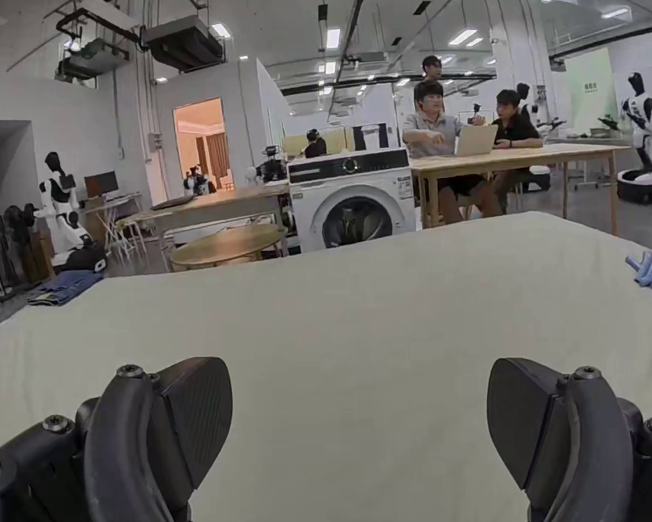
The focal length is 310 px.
the spot at pixel (627, 232) distance to camera (meters): 1.75
less depth (the spot at pixel (382, 306) vs the spot at pixel (167, 15)): spot at pixel (382, 306)
line length the spot at pixel (382, 306) to the spot at pixel (547, 198) (meters): 3.86
camera range to the spot at pixel (327, 243) (meters): 1.51
farther of the spot at pixel (466, 256) and the spot at pixel (509, 128): spot at pixel (509, 128)
